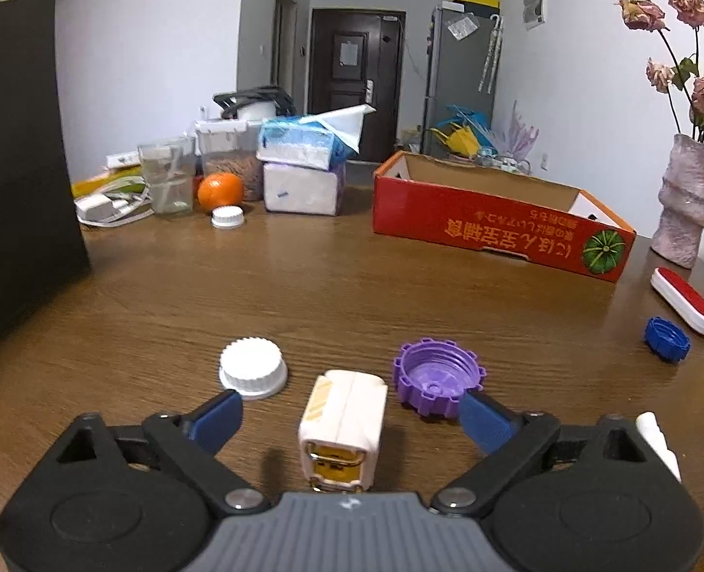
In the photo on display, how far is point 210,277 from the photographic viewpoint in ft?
1.060

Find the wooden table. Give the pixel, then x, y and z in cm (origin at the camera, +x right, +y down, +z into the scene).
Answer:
(305, 295), at (-3.9, 0.8, 30.4)

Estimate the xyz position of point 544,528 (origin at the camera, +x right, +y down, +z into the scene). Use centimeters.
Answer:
(3.2, 4.0, 4.4)

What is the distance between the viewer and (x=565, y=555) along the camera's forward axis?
1.45 inches

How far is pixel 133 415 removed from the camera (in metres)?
0.178

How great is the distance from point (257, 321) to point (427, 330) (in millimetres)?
129

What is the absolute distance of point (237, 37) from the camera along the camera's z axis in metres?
2.127

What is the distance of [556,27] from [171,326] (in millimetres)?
2222

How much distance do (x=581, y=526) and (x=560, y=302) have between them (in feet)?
1.075

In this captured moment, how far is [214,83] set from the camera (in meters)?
2.305

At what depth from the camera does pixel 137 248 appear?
37.5 cm

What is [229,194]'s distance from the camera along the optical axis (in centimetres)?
45.8

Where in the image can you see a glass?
(167, 179)

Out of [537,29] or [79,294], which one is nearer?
[79,294]

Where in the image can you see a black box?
[13, 174]

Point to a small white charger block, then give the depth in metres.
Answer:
(344, 429), 0.140 metres

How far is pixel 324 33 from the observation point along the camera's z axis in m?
3.863

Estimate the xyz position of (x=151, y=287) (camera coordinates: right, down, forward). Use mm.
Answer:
(-187, -1, 303)

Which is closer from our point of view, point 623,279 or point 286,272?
point 286,272

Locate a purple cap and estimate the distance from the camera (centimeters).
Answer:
(439, 378), 21.2 centimeters

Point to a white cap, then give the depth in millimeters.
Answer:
[253, 368], 202 millimeters

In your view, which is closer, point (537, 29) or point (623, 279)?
point (623, 279)

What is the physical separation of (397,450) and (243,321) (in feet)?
0.503
